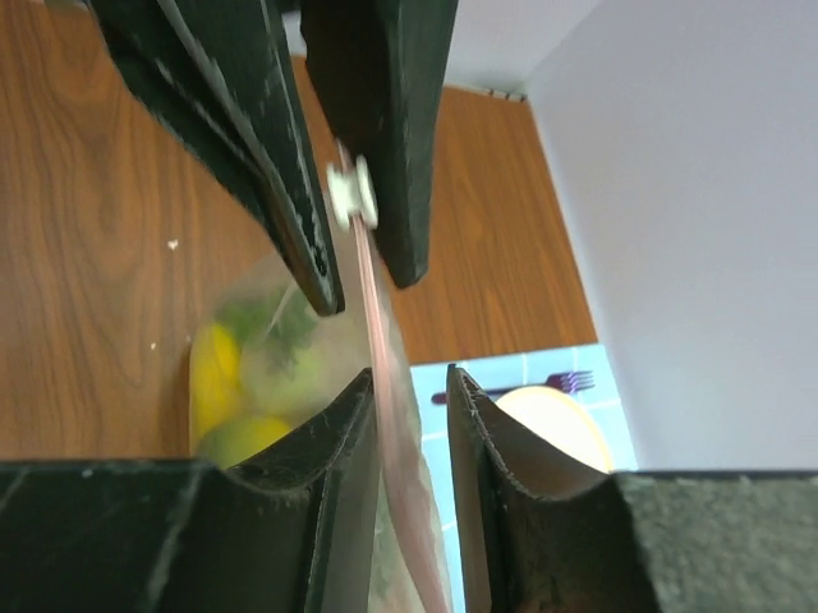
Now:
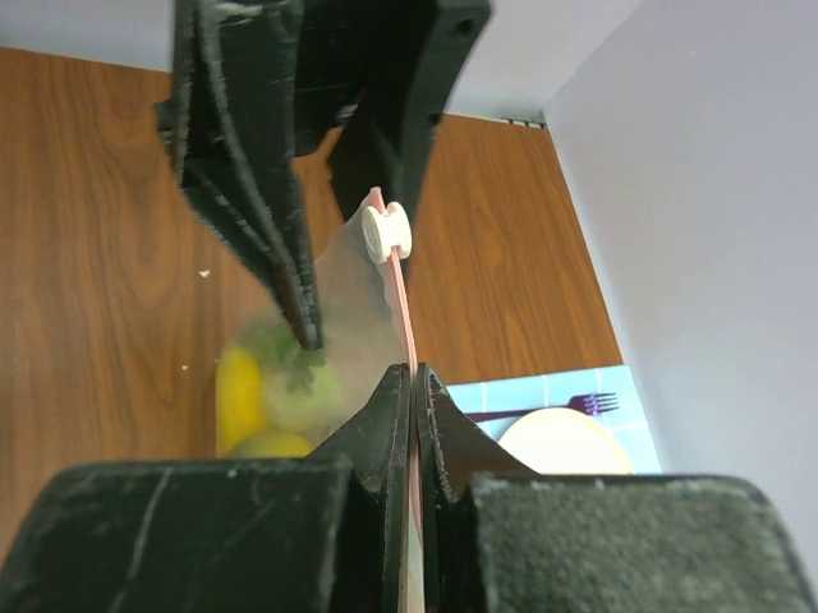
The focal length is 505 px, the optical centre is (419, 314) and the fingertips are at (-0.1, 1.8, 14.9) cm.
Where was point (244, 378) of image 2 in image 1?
[221, 358]
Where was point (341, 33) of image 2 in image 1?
out of view
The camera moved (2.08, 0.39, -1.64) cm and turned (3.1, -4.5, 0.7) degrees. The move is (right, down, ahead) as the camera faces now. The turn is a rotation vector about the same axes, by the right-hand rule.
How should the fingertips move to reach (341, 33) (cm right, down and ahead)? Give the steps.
In image 1: out of view, so can't triangulate
Depth ≈ 14.8 cm
Right of the camera = (x − centre x) × depth ÷ focal length = (341 − 419) × 14.8 ÷ 505 = -2.3 cm
Down from the camera = (y − centre y) × depth ÷ focal length = (33 − 314) × 14.8 ÷ 505 = -8.2 cm
Offset = (right, down, depth) − fingertips = (-2.3, -8.2, 14.8) − (-0.1, 1.8, 14.9) = (-2.2, -10.0, -0.1) cm
Between the fingers? no
